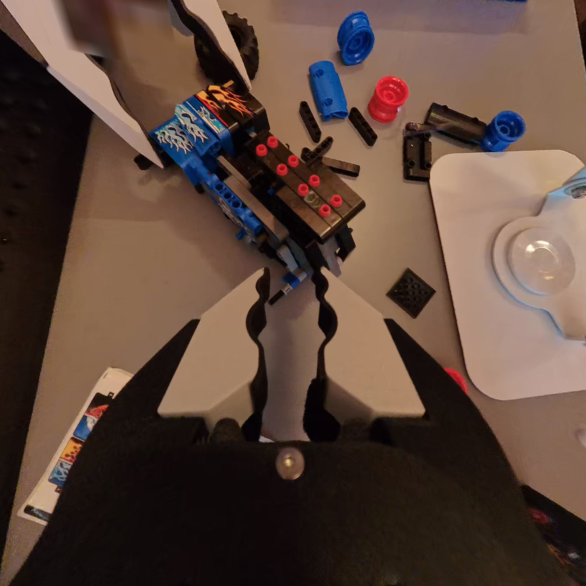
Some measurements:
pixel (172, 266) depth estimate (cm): 20
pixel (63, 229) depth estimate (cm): 20
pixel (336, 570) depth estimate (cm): 4
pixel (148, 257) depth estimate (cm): 20
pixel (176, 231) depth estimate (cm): 21
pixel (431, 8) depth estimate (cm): 27
